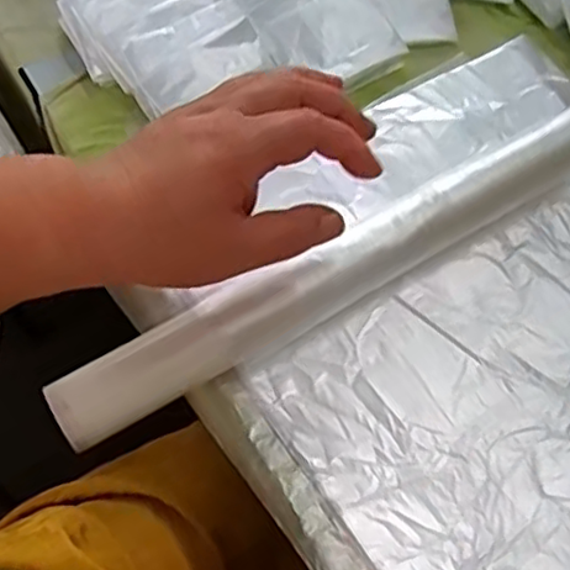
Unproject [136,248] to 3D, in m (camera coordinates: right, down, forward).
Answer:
(-0.066, -0.015, 0.343)

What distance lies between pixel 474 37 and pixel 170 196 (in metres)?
0.326

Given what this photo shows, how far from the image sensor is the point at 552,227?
48.6cm

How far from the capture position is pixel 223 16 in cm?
52.4

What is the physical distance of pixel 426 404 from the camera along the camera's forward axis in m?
0.430

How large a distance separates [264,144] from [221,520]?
0.255 meters

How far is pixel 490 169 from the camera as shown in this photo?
465 mm

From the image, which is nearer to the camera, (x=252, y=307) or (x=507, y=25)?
(x=252, y=307)

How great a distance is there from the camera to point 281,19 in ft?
1.781

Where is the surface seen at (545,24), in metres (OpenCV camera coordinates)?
(0.196, -0.194, 0.571)

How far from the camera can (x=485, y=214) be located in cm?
45.9

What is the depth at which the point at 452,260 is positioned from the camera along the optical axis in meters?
0.472

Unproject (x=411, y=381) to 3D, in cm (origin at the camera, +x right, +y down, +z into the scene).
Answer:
(7.5, 5.8, 43.6)

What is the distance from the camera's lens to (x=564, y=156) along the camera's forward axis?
18.66 inches

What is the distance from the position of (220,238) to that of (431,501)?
7.38 inches

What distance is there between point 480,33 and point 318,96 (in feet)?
0.795

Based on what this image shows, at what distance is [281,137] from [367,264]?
0.377ft

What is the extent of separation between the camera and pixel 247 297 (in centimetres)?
42.0

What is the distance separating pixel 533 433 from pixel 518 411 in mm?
15
